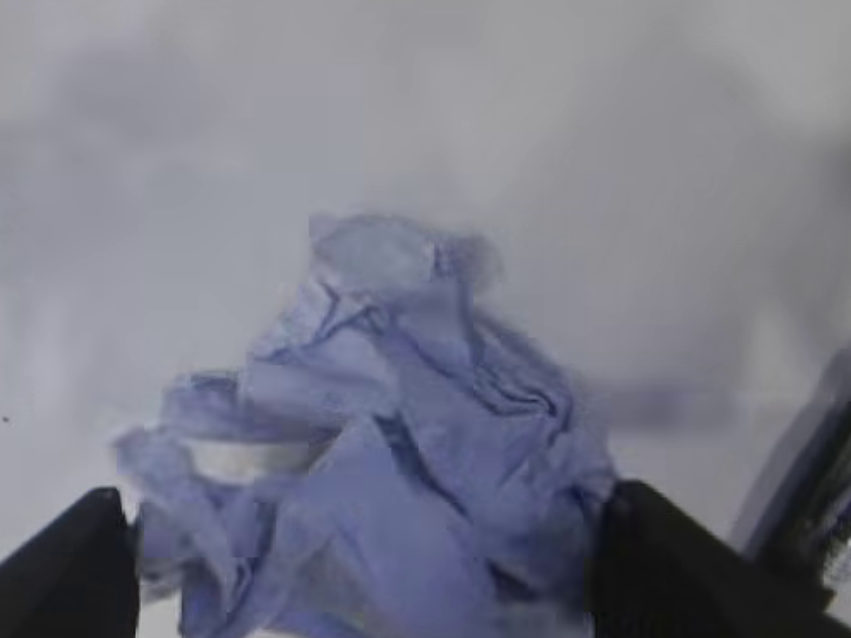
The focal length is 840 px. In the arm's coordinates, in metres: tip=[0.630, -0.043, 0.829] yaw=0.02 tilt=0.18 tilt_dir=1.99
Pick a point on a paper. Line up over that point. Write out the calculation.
Paper: pixel (398, 470)
Spot straight below the gripper: (358, 509)
Error right in the picture ≈ 0.006 m
Error up in the picture ≈ 0.008 m
Picture right, in the arm's axes = (cos(yaw), sin(yaw)) = (cos(0.02), sin(0.02)) = (1.000, 0.020)
Picture up, in the arm's axes = (-sin(yaw), cos(yaw)) = (-0.020, 1.000)
Move = error right * picture right + error up * picture up = 0.006 * (1.000, 0.020) + 0.008 * (-0.020, 1.000) = (0.006, 0.008) m
Target = tip + move = (0.630, -0.043) + (0.006, 0.008) = (0.636, -0.035) m
Distance to move = sqrt(0.006^2 + 0.008^2) = 0.010 m
Lined up to begin with (within 0.02 m)? 0.010 < 0.02, so yes
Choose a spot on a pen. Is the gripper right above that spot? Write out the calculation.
Pen: pixel (844, 487)
Spot straight below the gripper: (358, 509)
Error right in the picture ≈ 0.080 m
Error up in the picture ≈ -0.006 m (as if seen from straight overhead; perspective puts the point's pixel above the landing spot)
Picture right, in the arm's axes = (cos(yaw), sin(yaw)) = (cos(0.02), sin(0.02)) = (1.000, 0.020)
Picture up, in the arm's axes = (-sin(yaw), cos(yaw)) = (-0.020, 1.000)
Move = error right * picture right + error up * picture up = 0.080 * (1.000, 0.020) + (-0.006) * (-0.020, 1.000) = (0.080, -0.004) m
Target = tip + move = (0.630, -0.043) + (0.080, -0.004) = (0.710, -0.047) m
Distance to move = sqrt(0.080^2 + (-0.004)^2) = 0.080 m
Lined up (within 0.02 m)? 0.080 >= 0.02, so no
